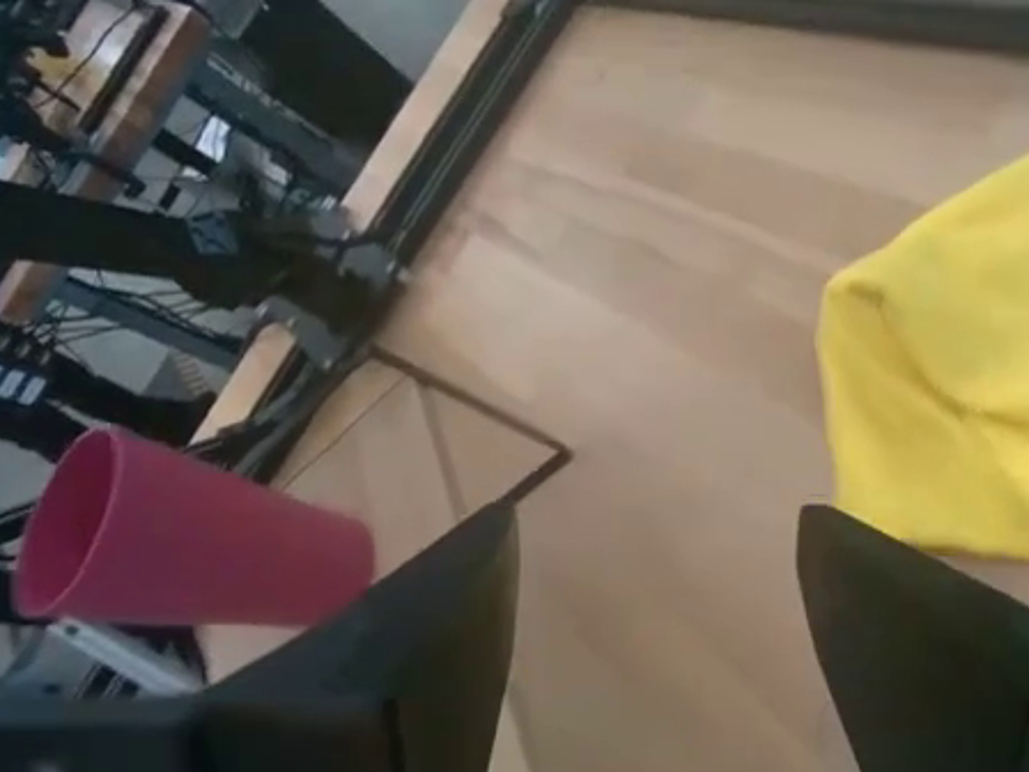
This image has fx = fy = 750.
After a pan to centre the red cup that stops halfway, on which side of centre does the red cup remain, left or right?
Left

Which side edge of the image, left or right, would the red cup reach if pushed sideways along the longest route out?
Right

